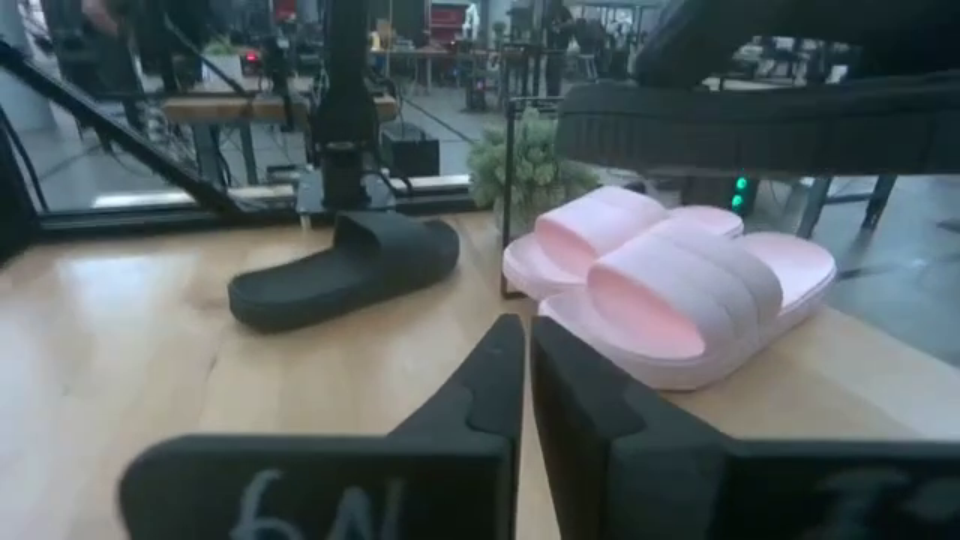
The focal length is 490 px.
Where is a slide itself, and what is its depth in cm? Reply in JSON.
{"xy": [692, 297], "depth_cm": 28.3}
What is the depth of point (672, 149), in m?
0.16
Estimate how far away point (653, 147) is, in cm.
16.6
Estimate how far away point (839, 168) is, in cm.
14.4
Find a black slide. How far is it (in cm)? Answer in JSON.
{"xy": [392, 255], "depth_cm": 44.9}
